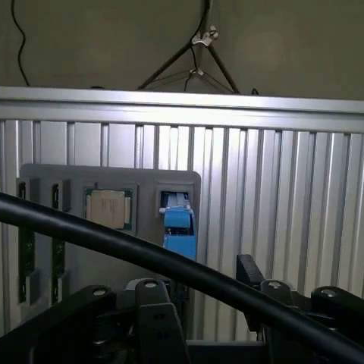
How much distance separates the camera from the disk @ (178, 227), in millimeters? About 191 mm.
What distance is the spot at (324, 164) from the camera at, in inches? About 13.7 in.
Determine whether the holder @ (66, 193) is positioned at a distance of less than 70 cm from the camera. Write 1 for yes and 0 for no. 1
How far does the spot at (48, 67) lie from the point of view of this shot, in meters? About 1.156 m.
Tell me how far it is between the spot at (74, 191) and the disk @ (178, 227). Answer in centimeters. About 18.7 cm.
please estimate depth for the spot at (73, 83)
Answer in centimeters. About 115.8 cm.
